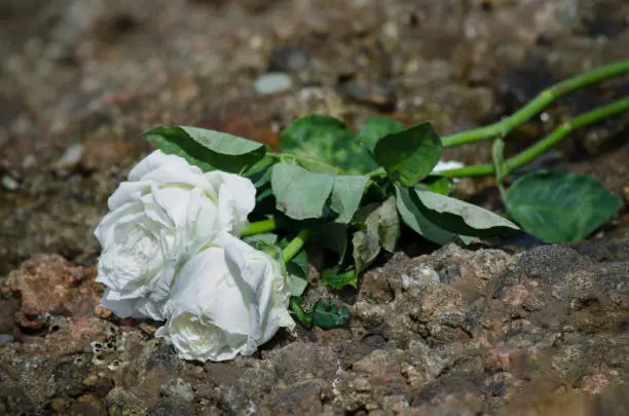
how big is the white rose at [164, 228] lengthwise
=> around 82 mm
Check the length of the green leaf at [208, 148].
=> Estimated 62 mm.
